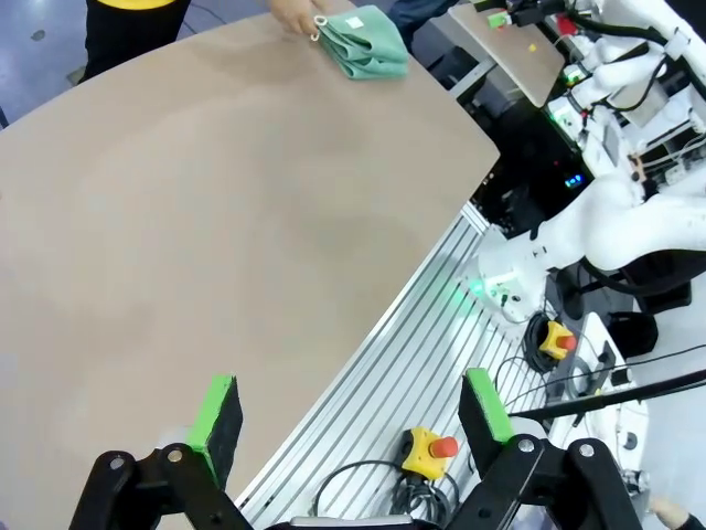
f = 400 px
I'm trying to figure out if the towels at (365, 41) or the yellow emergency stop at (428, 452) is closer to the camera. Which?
yellow emergency stop
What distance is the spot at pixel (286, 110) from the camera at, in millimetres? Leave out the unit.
645
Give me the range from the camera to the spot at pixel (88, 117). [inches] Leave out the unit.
18
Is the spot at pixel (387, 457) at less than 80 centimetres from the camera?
Yes
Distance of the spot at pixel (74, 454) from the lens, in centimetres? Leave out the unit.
33
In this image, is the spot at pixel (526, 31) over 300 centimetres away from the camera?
No
